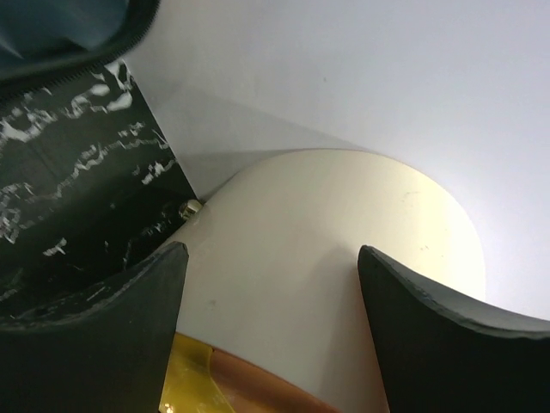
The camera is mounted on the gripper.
Along the viewing direction, how far away is point (320, 111), in millimetres? Tell me briefly.
Answer:
Approximately 222 millimeters.
Which object, point (300, 77) or the cream box at (326, 249), has more distance to the camera? Tell me briefly.
Answer:
Point (300, 77) is deeper.
Work out how far point (39, 265) is from the camera's viewpoint. Measure in millimetres. Tell me briefly.
Answer:
I'd say 228 millimeters.
How much distance lies between the cream box at (326, 249) and point (27, 155), point to point, in millimetres? Tell me briefly.
Answer:
It comes to 210 millimeters.
How far is point (128, 342) from where the picture was taken, in millimetres? Tell me briefly.
Answer:
Its depth is about 84 millimeters.
What's the camera's distance to point (27, 155), in millimetres? Tell me briefly.
Answer:
I'd say 224 millimeters.
If I'm looking through this camera, how far away is point (190, 33), in millimetres? Tell me briefly.
Answer:
Depth: 235 millimeters.
